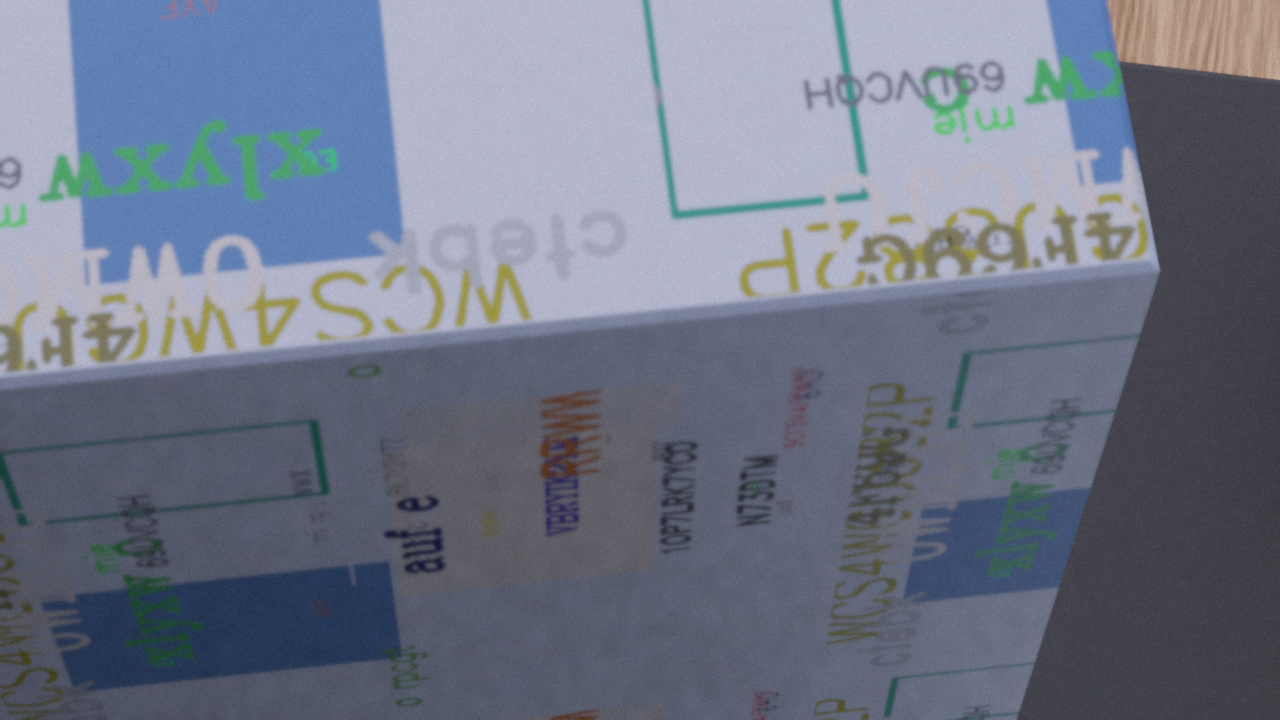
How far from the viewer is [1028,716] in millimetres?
521

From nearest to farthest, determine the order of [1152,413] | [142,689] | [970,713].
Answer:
[142,689] → [970,713] → [1152,413]

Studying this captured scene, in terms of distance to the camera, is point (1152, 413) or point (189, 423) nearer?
point (189, 423)

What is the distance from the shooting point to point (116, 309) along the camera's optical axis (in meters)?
0.301

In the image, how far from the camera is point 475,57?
0.311 meters

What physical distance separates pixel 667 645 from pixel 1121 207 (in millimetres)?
86

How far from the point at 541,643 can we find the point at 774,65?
0.262 feet

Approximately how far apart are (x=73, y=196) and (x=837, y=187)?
63 millimetres

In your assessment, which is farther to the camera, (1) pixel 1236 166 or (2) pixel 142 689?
(1) pixel 1236 166

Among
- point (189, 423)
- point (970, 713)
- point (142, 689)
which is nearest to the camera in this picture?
point (189, 423)

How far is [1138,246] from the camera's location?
30.5cm

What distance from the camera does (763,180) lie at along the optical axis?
0.307 m

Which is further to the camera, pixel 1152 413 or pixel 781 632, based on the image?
pixel 1152 413

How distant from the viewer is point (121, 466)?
31.6 centimetres

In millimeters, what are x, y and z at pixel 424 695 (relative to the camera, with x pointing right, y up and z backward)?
(-22, -34, -377)

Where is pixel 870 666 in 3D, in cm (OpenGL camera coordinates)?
(2.4, -3.2, -38.5)

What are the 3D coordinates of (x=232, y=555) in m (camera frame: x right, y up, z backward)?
(-0.037, -0.018, -0.337)

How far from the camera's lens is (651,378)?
31.2cm

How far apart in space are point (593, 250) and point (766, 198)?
0.049 ft

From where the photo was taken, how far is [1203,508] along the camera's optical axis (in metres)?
0.535

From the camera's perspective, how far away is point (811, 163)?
30.7 centimetres

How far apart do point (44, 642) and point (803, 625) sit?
75mm
